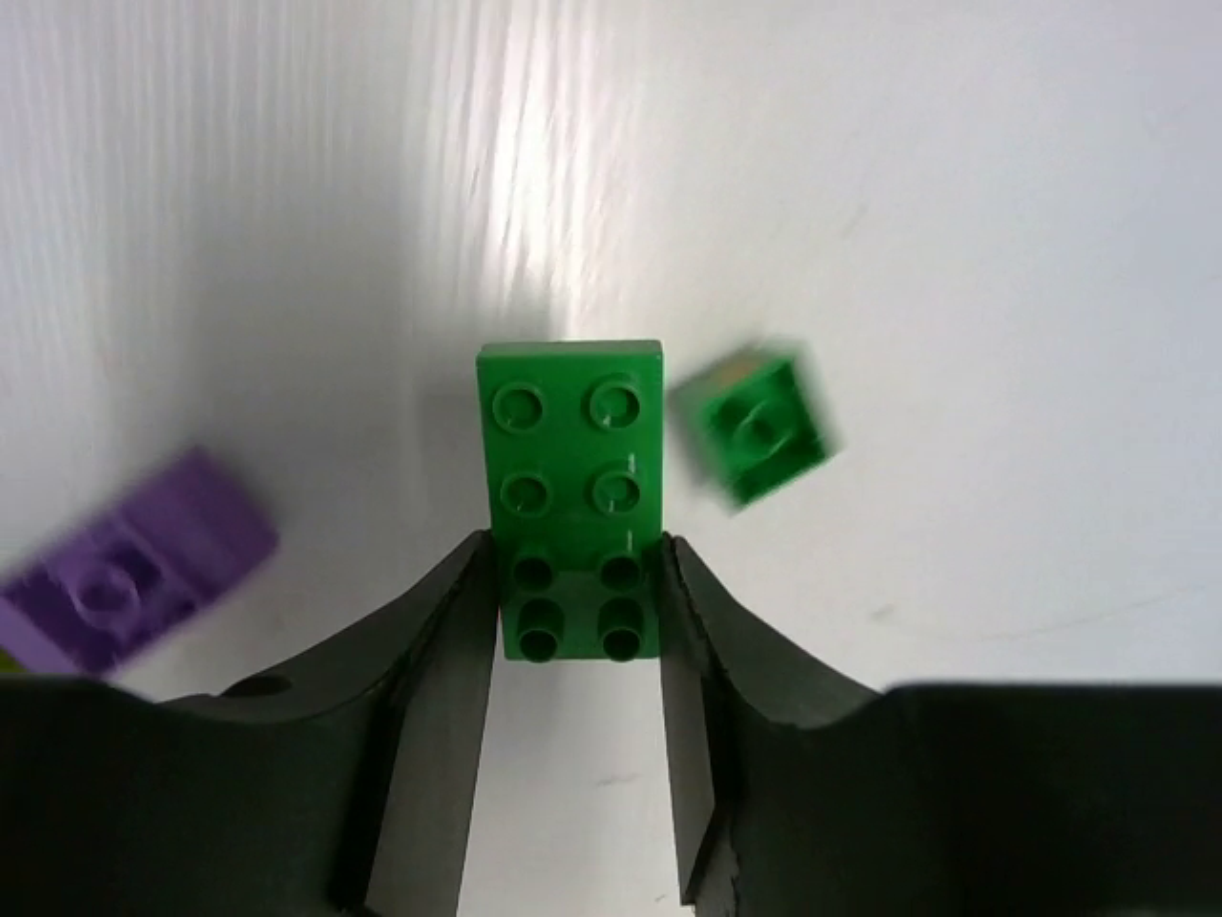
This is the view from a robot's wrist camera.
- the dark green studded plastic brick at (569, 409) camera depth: 12.7 cm.
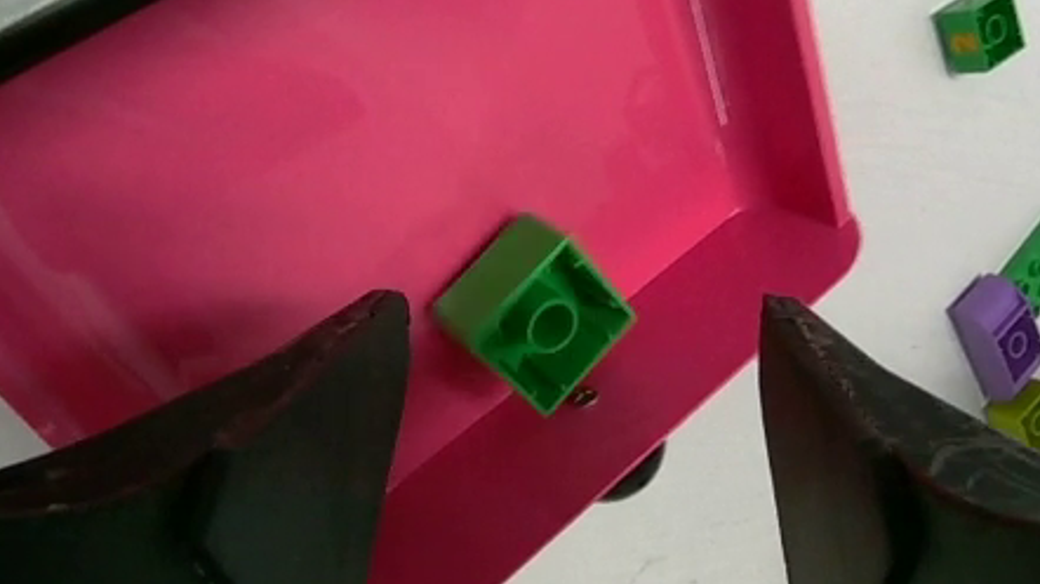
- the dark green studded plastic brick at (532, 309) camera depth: 20.5 cm.
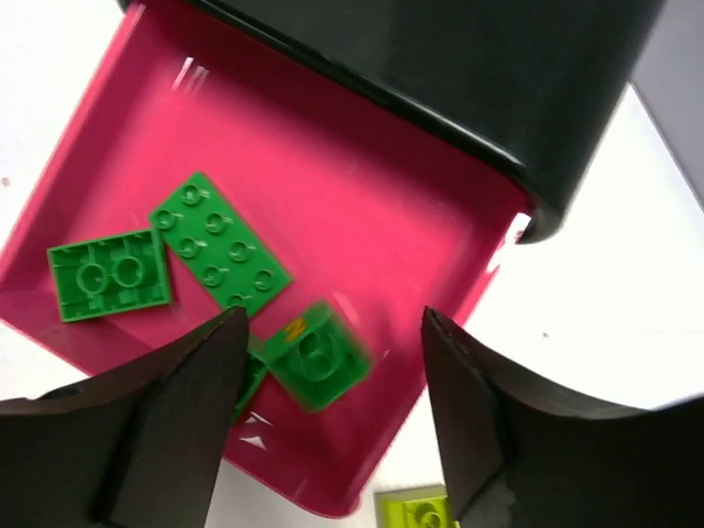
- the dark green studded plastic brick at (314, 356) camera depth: 18.1 cm.
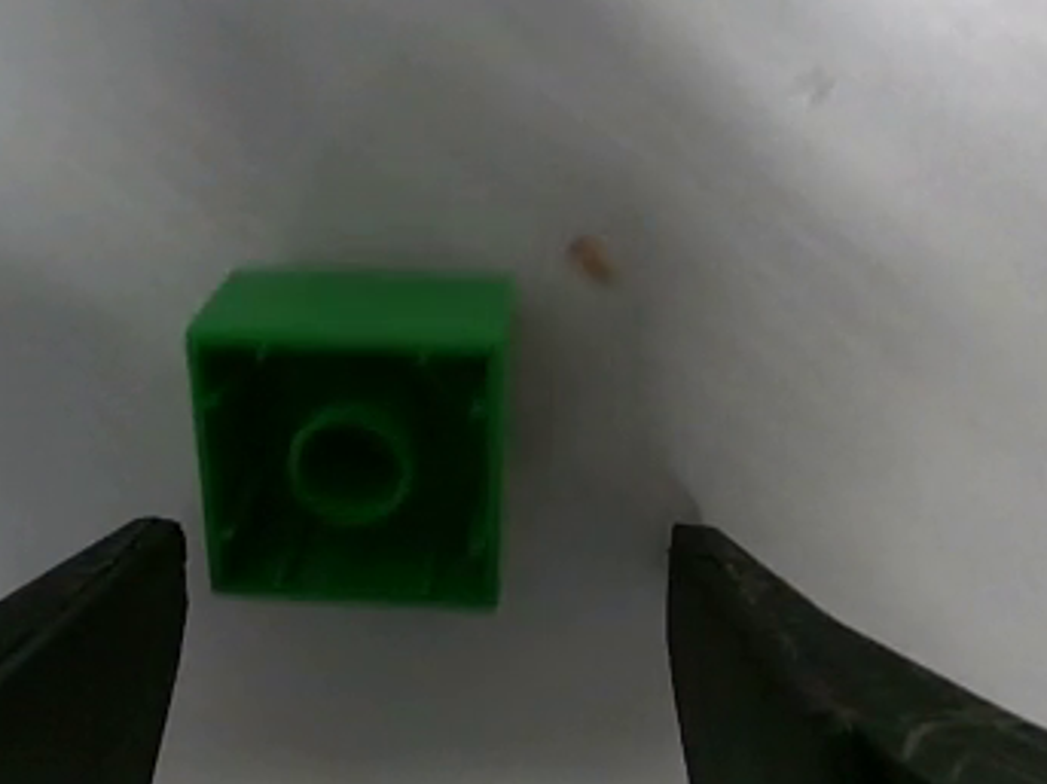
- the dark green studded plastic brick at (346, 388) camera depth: 12.7 cm.
